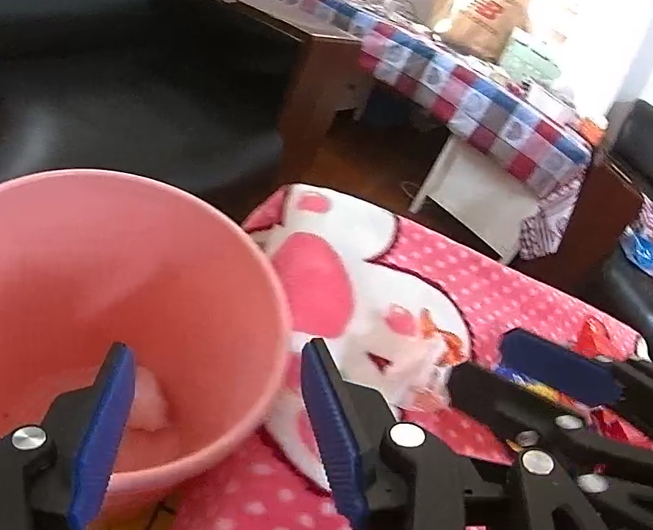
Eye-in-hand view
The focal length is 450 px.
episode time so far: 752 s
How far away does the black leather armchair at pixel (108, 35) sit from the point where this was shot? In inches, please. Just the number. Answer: 31.7
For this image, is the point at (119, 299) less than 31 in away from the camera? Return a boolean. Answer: true
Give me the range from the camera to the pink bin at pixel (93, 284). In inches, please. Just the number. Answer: 13.4
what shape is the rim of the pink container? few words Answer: round, circular
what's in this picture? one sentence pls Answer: A gripper with blue-padded fingers is over a pink bucket and a pink polka-dot cloth with wrappers on it, with black seats and a table with a checked cloth behind.
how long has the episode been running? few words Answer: 752 s
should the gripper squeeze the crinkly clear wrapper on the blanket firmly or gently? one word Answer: gently
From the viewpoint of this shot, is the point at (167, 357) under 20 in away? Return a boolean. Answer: true
